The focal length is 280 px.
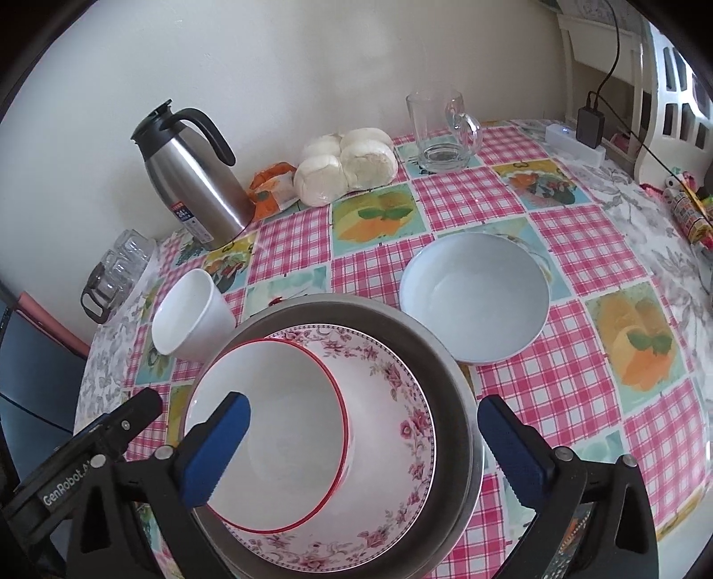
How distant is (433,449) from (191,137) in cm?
49.2

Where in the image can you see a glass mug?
(439, 129)

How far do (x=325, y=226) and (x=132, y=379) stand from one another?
41.4 centimetres

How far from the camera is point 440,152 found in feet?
1.083

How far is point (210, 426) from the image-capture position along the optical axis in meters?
0.080

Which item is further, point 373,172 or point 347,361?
point 373,172

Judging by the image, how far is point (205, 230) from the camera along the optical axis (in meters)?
0.396

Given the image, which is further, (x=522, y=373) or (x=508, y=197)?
(x=508, y=197)

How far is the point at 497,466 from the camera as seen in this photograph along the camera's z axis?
0.164 m

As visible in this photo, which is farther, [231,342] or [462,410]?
[231,342]

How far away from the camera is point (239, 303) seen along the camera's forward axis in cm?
33.5

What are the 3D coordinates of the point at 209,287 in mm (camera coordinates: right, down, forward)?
(-187, -33, 301)

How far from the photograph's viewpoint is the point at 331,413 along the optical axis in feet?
0.629

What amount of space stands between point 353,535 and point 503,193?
38.7cm

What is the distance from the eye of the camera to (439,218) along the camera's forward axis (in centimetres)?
30.3

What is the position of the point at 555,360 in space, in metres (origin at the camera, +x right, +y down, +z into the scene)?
(0.164, 0.039, 0.187)

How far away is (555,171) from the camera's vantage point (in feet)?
0.962

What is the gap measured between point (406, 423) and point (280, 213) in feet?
1.252
